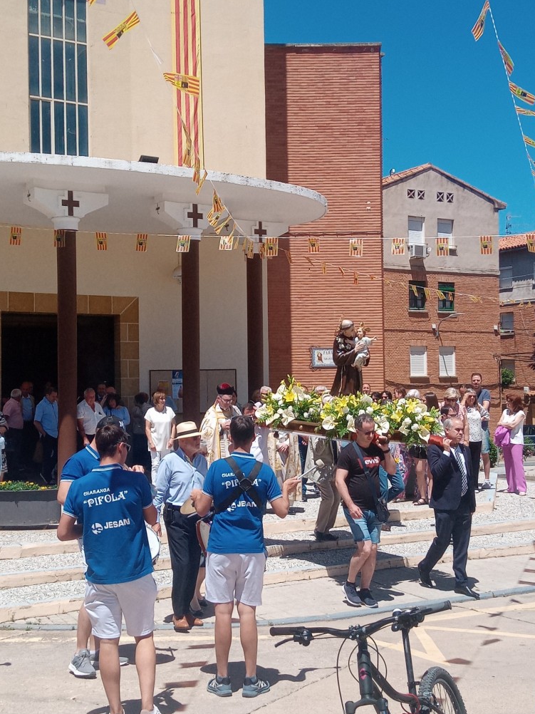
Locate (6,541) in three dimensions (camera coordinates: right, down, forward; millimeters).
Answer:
(-3226, 2281, 10281)

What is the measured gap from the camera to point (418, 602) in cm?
810

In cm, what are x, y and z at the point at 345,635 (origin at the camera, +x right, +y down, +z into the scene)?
(31, 112, 335)

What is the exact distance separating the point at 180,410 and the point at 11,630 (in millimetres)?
9491

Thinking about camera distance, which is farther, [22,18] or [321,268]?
[321,268]

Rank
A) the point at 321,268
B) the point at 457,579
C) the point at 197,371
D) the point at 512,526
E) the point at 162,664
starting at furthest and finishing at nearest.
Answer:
the point at 321,268 > the point at 197,371 > the point at 512,526 > the point at 457,579 > the point at 162,664

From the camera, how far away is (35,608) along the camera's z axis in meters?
7.65

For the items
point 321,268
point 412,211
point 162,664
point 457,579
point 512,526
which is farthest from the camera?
point 412,211

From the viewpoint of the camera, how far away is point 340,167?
19.3 metres

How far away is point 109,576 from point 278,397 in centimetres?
488

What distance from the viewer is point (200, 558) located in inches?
284

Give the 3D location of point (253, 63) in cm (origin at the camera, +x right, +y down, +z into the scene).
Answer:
(-26, -558, 1582)

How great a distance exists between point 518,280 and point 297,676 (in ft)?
139

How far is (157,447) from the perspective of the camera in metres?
12.9

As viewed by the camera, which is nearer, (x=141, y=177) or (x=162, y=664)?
(x=162, y=664)

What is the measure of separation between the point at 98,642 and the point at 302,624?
2.06 meters

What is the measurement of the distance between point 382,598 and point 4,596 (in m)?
3.70

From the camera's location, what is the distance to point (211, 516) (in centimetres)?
698

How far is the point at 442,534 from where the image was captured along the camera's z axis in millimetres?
8394

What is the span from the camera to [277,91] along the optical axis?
19.0 m

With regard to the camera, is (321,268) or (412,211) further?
(412,211)

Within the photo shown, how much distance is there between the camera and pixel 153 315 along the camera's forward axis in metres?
16.7

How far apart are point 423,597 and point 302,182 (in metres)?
12.5
